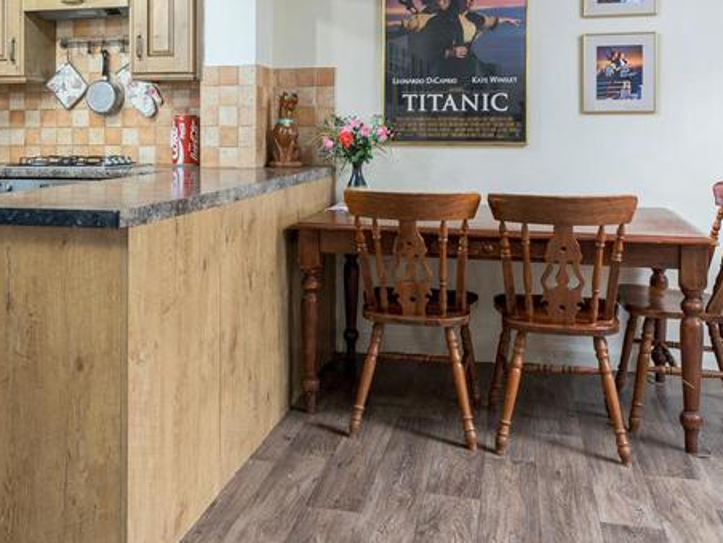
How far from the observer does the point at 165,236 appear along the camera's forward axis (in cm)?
217

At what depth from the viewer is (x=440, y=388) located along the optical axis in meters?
3.97

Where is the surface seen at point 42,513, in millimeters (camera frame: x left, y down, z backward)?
(778, 587, -2082)

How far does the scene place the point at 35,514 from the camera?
82.1 inches

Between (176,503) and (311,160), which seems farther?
(311,160)

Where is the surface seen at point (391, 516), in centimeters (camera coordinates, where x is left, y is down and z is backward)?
(-7, 70, -263)

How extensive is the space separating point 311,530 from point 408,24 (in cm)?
262

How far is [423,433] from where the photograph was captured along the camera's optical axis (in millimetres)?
3353

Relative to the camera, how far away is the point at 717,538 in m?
2.62

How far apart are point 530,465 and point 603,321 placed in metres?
0.56

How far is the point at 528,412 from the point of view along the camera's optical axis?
3658 millimetres

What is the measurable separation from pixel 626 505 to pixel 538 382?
53.6 inches

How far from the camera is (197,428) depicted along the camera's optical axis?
8.10 ft

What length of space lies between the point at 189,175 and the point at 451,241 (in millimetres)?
1040

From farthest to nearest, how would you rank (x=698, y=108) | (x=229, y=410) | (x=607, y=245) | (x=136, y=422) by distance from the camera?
1. (x=698, y=108)
2. (x=607, y=245)
3. (x=229, y=410)
4. (x=136, y=422)

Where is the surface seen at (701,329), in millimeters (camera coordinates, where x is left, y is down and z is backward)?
(-1156, 184, -3284)

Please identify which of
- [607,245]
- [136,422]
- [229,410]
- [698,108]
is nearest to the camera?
[136,422]

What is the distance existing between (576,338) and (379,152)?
1.29 metres

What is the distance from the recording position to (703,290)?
10.7ft

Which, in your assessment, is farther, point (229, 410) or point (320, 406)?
point (320, 406)

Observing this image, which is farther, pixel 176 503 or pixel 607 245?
pixel 607 245

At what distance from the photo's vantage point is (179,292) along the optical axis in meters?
2.29

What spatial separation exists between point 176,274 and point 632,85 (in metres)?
2.69
